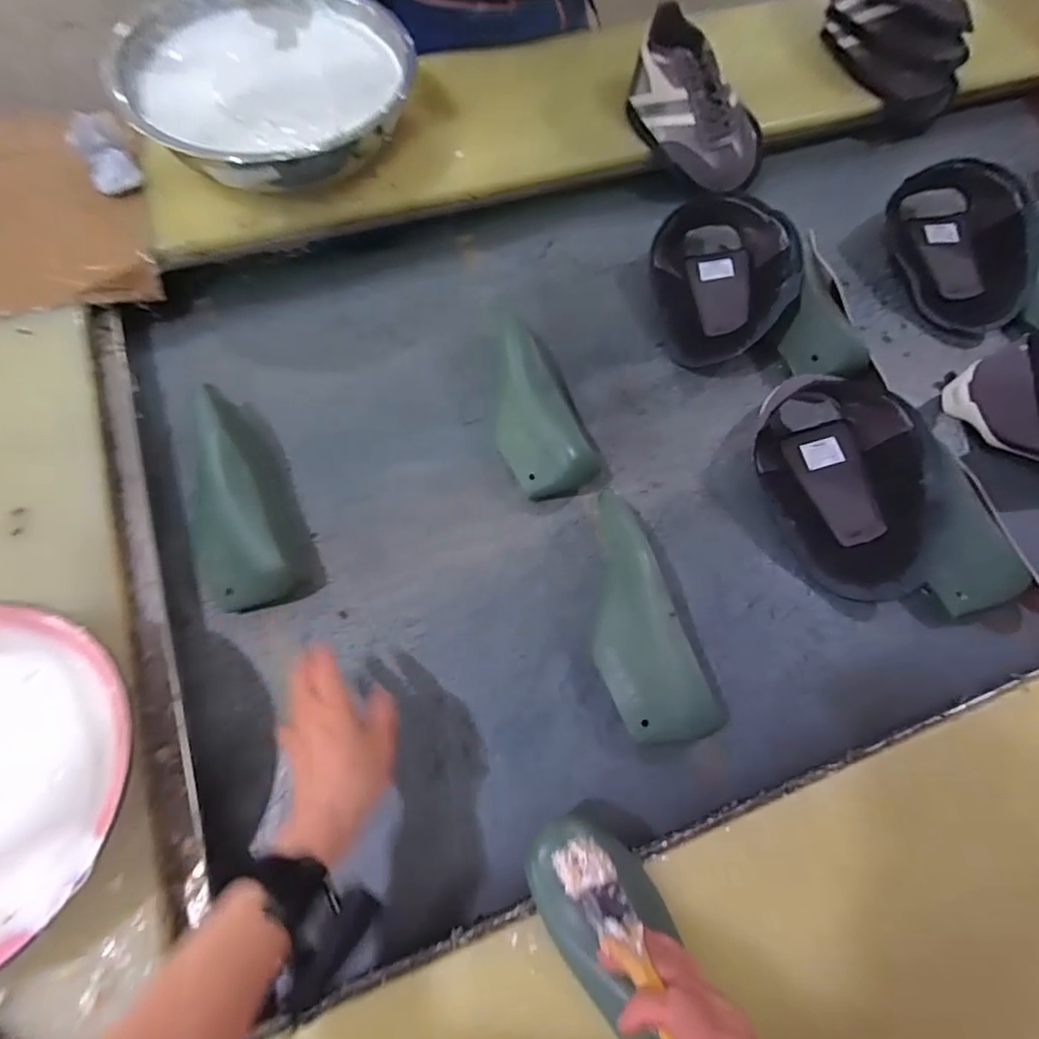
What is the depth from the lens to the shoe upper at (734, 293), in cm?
71.6
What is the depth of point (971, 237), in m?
0.719
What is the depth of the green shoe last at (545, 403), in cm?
65.0
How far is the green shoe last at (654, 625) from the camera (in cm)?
55.6
